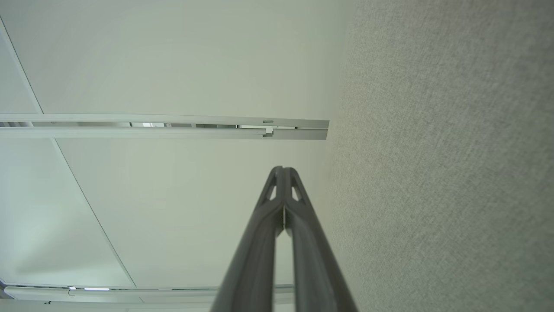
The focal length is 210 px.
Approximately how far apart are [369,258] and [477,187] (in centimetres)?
16.4

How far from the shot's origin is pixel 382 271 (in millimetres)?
226

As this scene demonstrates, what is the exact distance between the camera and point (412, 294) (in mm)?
181

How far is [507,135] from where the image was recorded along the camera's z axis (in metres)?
0.110

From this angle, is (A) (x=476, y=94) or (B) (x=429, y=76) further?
(B) (x=429, y=76)

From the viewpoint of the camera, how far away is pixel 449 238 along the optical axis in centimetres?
14.6

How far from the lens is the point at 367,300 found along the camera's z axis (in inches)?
10.11

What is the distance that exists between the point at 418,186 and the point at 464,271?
0.065 m

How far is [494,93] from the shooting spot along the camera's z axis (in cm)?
11.7

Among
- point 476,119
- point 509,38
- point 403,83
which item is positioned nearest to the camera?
point 509,38

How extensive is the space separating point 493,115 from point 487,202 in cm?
5.1

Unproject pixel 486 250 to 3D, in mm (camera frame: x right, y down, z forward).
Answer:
(126, 58, 121)

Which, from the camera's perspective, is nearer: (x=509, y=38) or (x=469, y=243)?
(x=509, y=38)

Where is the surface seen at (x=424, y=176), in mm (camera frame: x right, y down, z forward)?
(119, 18, 169)

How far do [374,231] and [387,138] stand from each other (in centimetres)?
10.7

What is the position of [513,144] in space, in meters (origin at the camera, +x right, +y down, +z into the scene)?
(0.127, -0.005, 0.108)

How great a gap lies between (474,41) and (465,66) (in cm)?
1.5

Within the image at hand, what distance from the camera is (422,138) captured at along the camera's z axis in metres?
0.171

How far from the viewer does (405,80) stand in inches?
7.59

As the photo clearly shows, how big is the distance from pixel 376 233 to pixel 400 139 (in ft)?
0.358

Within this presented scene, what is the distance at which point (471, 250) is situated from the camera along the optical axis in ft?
0.426

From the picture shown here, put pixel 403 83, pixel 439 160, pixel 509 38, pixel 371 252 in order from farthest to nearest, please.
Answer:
pixel 371 252 → pixel 403 83 → pixel 439 160 → pixel 509 38

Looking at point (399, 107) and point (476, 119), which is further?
point (399, 107)
